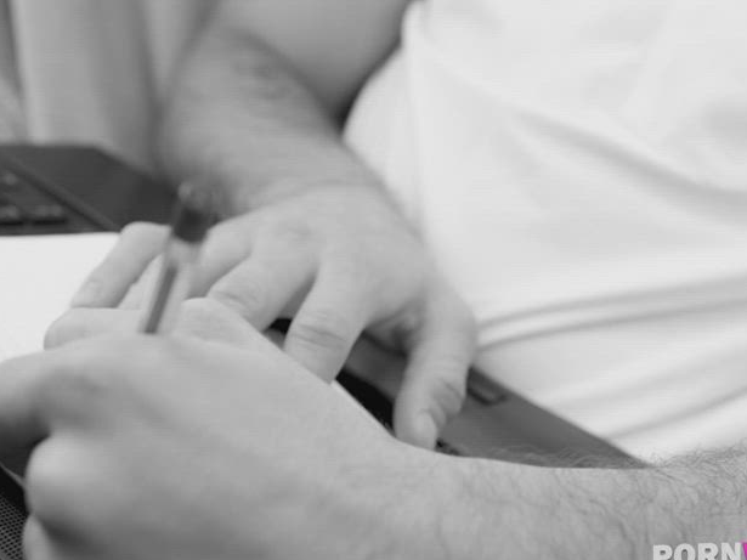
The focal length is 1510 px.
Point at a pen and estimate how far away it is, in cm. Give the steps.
Location: (180, 255)
Endpoints: (154, 333), (203, 182)
Size in pixels = √((203 − 154)² + (333 − 182)²) = 159 px
Actual size ≈ 5.5 cm
Depth = focal length × actual size / size in pixels = 1510 × 5.5 / 159 = 52.2 cm
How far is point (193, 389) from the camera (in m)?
0.541
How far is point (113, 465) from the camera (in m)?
0.528
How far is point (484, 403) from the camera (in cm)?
77.4
